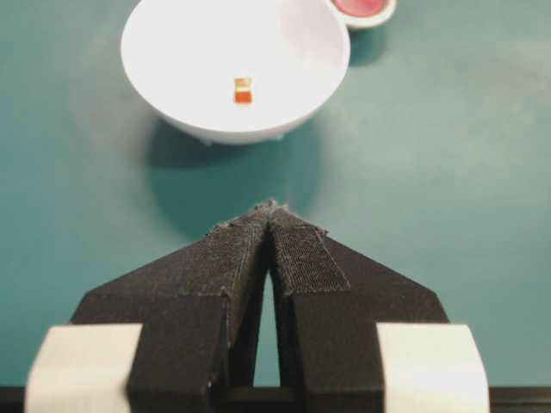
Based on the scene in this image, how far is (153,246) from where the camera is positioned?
0.603ft

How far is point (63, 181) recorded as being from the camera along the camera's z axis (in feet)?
0.641

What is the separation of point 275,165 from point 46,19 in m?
0.122

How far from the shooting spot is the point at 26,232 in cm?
18.5

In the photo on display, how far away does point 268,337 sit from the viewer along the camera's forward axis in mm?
178

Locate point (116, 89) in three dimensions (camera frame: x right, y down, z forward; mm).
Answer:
(-59, -45, 216)

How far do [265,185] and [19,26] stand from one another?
131 mm

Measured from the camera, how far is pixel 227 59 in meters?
0.217

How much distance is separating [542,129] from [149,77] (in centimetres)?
15.0

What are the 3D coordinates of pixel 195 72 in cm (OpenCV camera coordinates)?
(-2.7, -5.0, 21.0)

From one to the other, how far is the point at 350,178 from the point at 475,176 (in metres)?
0.046

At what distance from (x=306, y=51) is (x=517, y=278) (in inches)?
4.25

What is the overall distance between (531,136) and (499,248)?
53mm

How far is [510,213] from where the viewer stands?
193mm

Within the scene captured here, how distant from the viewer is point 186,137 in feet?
0.683

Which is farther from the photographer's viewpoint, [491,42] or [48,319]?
[491,42]

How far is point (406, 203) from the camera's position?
19.4 centimetres

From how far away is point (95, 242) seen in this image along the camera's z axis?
7.24 inches

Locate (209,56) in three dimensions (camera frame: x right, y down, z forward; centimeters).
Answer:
(-2.2, -5.7, 21.4)
